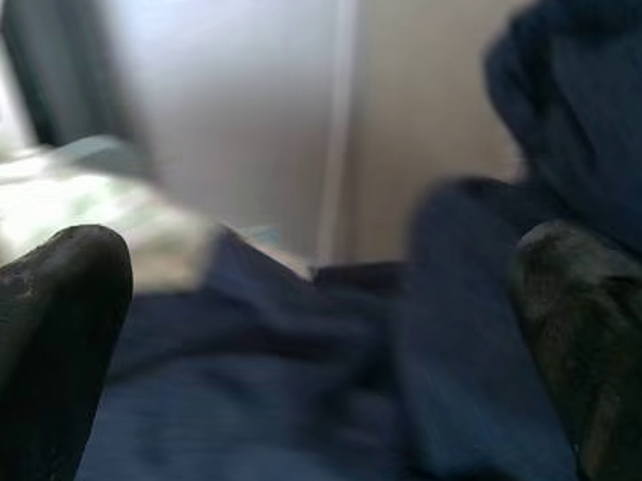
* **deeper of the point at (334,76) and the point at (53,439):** the point at (334,76)
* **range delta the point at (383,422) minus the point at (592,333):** 8 centimeters
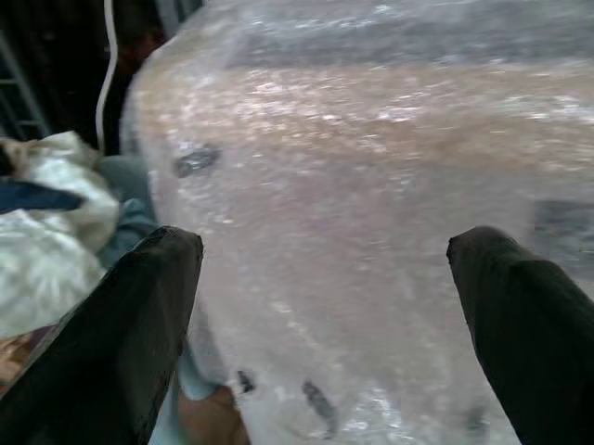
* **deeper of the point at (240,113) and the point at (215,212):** the point at (215,212)
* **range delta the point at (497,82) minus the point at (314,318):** -12 centimeters
